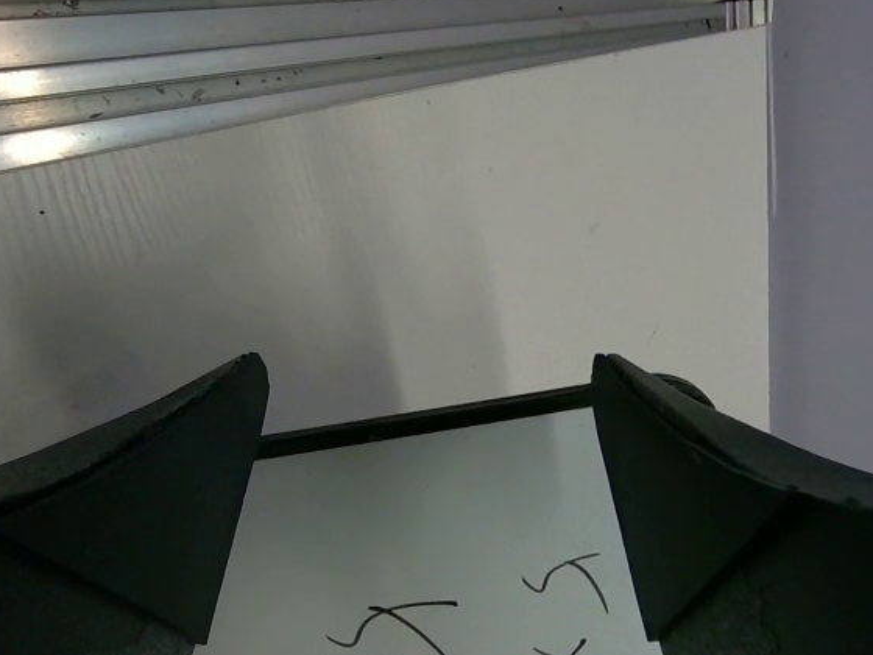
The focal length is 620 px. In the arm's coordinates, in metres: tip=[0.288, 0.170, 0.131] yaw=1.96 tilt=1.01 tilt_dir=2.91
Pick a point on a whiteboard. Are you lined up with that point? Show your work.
Whiteboard: at (423, 526)
Going straight down, the gripper lands at: (237, 313)
Gap right in the image ~ 0.017 m
Gap up in the image ~ -0.054 m
Image right, in the arm's axes = (cos(yaw), sin(yaw)) = (cos(1.96), sin(1.96)) = (-0.379, 0.925)
Image up, in the arm's axes = (-sin(yaw), cos(yaw)) = (-0.925, -0.379)
Move = gap right * image right + gap up * image up = 0.017 * (-0.379, 0.925) + (-0.054) * (-0.925, -0.379) = (0.044, 0.036) m
Target = tip + move = (0.288, 0.170) + (0.044, 0.036) = (0.332, 0.206) m
Distance to move = sqrt(0.044**2 + 0.036**2) = 0.057 m
Lined up (within 0.02 m)? 0.057 >= 0.02, so no
